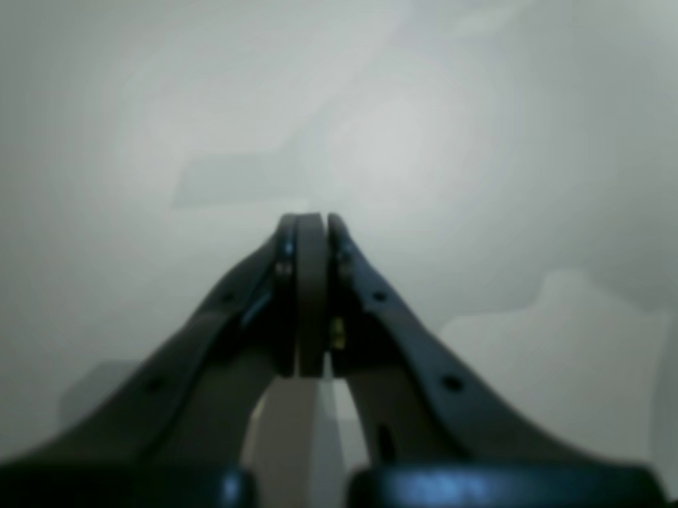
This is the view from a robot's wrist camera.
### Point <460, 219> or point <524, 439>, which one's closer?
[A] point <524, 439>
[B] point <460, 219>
[A]

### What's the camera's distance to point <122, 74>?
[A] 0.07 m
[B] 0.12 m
[B]

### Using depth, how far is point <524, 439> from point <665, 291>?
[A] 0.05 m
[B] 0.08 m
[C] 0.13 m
[C]

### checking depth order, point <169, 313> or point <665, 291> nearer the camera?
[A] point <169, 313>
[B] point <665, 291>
[A]

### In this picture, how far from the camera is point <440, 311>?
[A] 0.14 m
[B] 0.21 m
[A]

